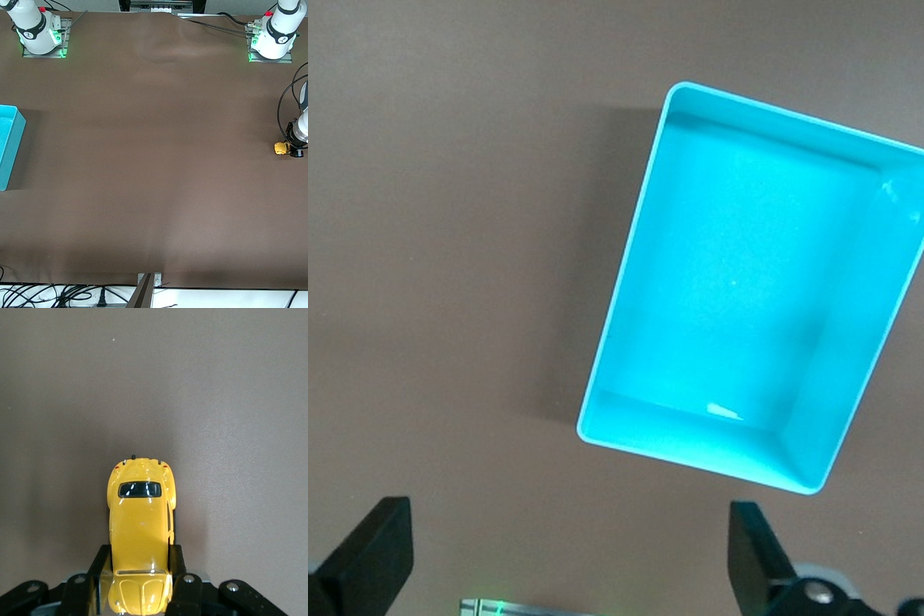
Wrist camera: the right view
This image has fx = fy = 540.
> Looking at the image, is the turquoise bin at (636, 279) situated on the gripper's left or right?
With respect to the fingers, the turquoise bin at (636, 279) is located on the right.
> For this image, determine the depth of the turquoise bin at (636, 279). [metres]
Relative to the camera, the turquoise bin at (636, 279) sits at a depth of 0.559m.
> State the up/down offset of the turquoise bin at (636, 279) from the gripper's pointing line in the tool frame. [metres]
In the gripper's frame, the turquoise bin at (636, 279)'s up/down displacement from the approach line is 0.051m up.
